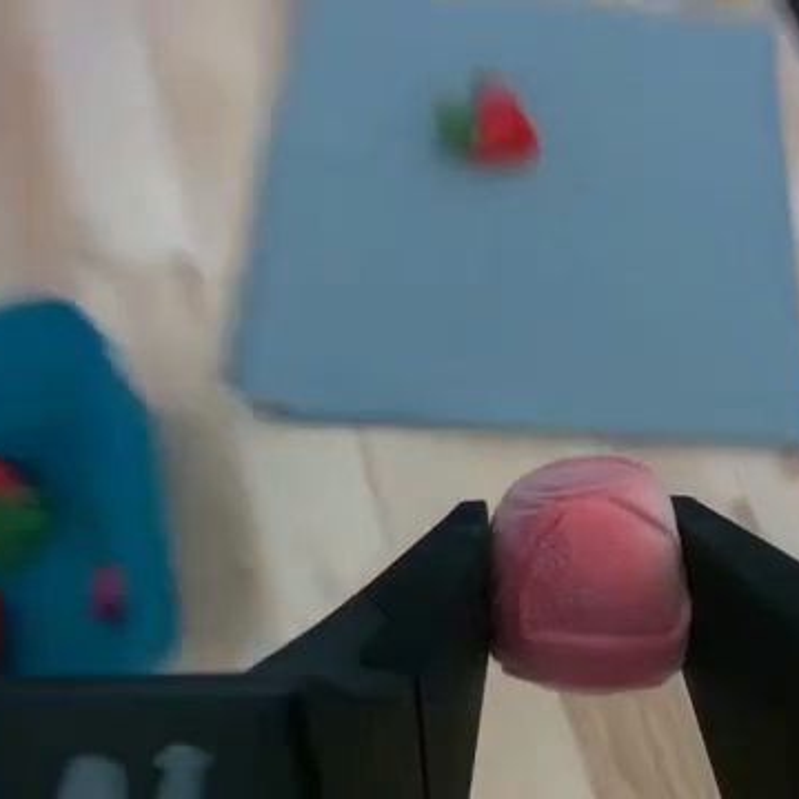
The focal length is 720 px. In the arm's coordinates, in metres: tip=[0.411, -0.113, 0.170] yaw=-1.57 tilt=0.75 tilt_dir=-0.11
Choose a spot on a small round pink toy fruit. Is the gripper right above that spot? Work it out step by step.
Small round pink toy fruit: pixel (587, 567)
Going straight down, the gripper lands at: (575, 531)
Offset right in the image: about -0.002 m
Offset up in the image: about -0.009 m
Image right, in the arm's axes = (cos(yaw), sin(yaw)) = (cos(-1.57), sin(-1.57)) = (0.001, -1.000)
Image up, in the arm's axes = (-sin(yaw), cos(yaw)) = (1.000, 0.001)
Move = offset right * image right + offset up * image up = -0.002 * (0.001, -1.000) + (-0.009) * (1.000, 0.001) = (-0.009, 0.002) m
New position = tip + move = (0.411, -0.113) + (-0.009, 0.002) = (0.402, -0.111) m
Length of the move = sqrt((-0.009)^2 + 0.002^2) = 0.009 m
Lined up (within 0.02 m)? 0.009 < 0.02, so yes
